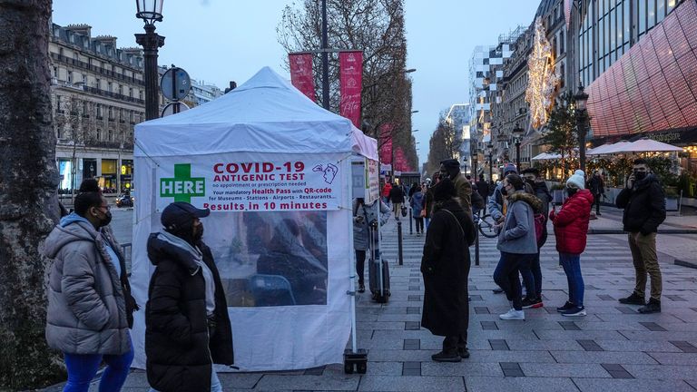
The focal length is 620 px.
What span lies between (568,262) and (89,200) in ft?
19.2

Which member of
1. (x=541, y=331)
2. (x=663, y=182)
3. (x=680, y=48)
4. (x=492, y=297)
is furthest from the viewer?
(x=680, y=48)

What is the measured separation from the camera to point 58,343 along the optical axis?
4191mm

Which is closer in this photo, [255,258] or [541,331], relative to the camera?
[255,258]

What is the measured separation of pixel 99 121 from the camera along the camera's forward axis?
260ft

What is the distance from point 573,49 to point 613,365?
58195 millimetres

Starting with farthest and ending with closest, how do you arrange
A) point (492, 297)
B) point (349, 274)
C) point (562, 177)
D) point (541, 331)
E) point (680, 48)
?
point (562, 177), point (680, 48), point (492, 297), point (541, 331), point (349, 274)

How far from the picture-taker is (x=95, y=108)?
78750 mm

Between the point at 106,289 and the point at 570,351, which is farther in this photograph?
the point at 570,351

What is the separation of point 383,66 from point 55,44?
53341mm

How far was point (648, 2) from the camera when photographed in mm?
37469

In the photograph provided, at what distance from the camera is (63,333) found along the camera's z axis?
419 centimetres

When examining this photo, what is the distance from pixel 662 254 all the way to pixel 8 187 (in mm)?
13333

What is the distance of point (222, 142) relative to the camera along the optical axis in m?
5.89

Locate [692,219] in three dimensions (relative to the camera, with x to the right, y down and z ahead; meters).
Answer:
(12.42, 0.83, 22.34)

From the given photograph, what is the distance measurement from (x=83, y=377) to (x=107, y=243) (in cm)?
100

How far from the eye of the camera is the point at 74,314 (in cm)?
418

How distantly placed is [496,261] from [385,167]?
1117 inches

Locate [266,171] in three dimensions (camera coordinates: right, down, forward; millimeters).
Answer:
(-787, -239, 5938)

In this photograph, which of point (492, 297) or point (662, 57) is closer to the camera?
point (492, 297)

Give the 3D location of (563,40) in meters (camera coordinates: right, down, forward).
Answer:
(21.59, -15.66, 62.31)

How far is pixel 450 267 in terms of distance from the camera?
609 cm

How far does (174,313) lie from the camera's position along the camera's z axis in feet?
12.3
